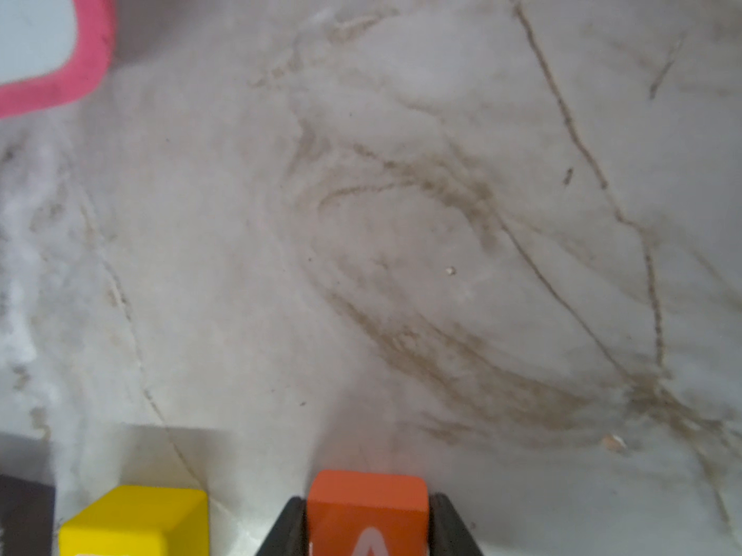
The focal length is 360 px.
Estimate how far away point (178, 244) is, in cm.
10.0
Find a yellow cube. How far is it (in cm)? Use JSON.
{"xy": [134, 545], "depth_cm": 8.6}
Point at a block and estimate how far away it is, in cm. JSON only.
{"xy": [366, 512], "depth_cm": 8.4}
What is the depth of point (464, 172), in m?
0.09
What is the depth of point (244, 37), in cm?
9.4
